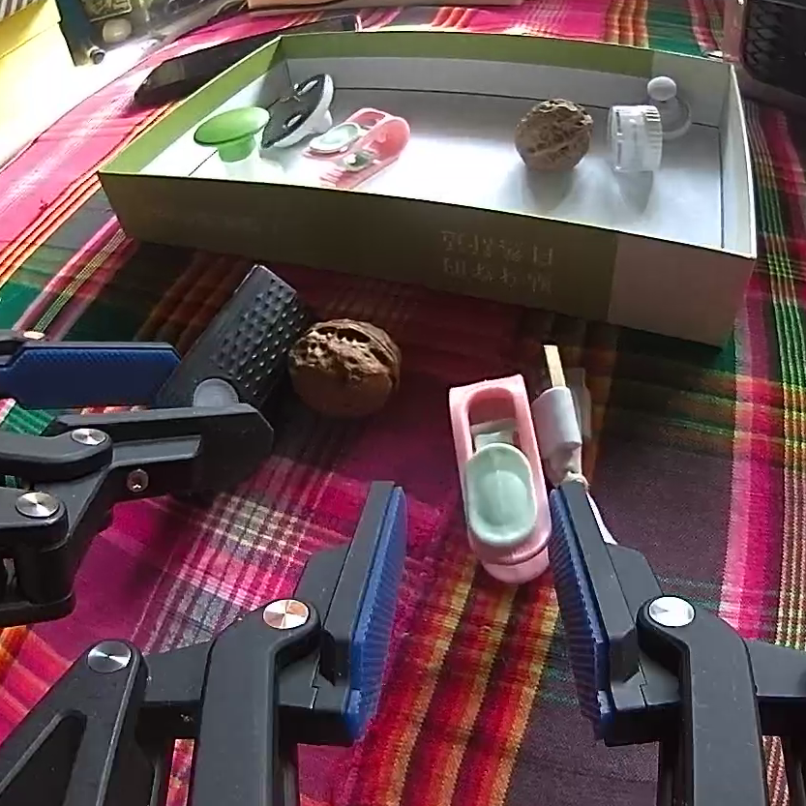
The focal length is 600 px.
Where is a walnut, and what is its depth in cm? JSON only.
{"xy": [343, 367], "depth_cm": 14.3}
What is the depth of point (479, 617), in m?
0.122
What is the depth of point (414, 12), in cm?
40.9
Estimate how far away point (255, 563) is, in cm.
13.2
